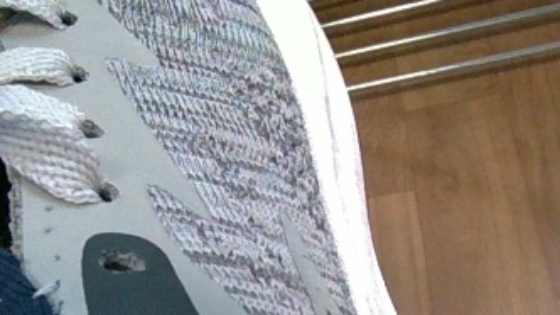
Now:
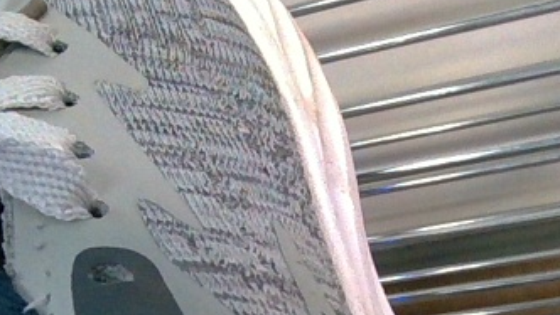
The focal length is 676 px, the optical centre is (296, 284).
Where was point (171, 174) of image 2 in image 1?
[180, 159]
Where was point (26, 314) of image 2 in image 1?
[35, 300]
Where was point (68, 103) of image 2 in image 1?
[77, 79]
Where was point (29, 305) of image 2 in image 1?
[39, 291]
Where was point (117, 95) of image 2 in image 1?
[127, 73]
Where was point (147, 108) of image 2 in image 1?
[157, 89]
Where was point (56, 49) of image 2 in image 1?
[65, 21]
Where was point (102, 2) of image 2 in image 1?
out of view
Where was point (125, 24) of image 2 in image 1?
out of view
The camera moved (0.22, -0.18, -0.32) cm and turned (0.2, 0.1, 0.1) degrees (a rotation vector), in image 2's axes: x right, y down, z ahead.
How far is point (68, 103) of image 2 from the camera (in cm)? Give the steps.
In image 1: (77, 79)
Lens distortion: small
Corrected for the turn = (77, 79) rotated by (-0.2, -0.1, -0.1) degrees = (76, 82)
Disparity in y = 82 - 103 = -21 px
Pixels from centre = 82 - 284 = -202 px
Depth = (focal length * move down - pixels from centre * move ahead) / disparity = (676 * (-0.18) - (-202) * (-0.32)) / (-21) = (-121.68 - 64.64) / (-21) = -186.32 / (-21) = 8.9 cm
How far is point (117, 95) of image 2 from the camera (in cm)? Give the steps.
In image 1: (127, 73)
Lens distortion: small
Corrected for the turn = (127, 73) rotated by (-0.2, -0.1, -0.1) degrees = (126, 76)
Disparity in y = 76 - 95 = -19 px
Pixels from centre = 76 - 284 = -208 px
Depth = (focal length * move down - pixels from centre * move ahead) / disparity = (676 * (-0.18) - (-208) * (-0.32)) / (-19) = (-121.68 - 66.56) / (-19) = -188.24 / (-19) = 9.9 cm
